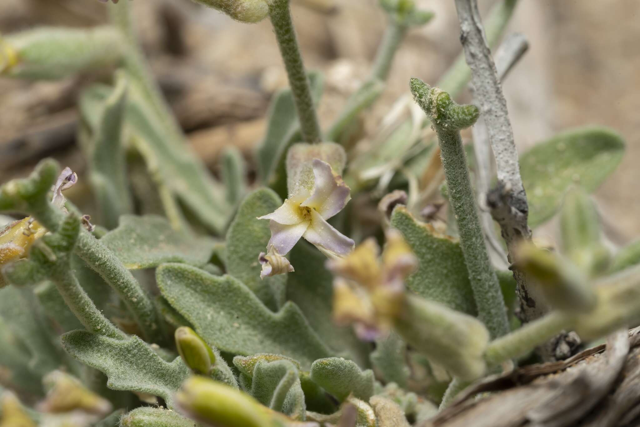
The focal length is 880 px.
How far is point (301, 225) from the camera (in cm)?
8.7
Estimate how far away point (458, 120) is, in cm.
7.7
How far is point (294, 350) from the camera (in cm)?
9.4
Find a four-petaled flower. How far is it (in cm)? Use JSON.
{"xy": [310, 218], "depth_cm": 8.8}
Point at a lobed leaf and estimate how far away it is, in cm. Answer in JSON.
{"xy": [237, 315], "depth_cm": 9.2}
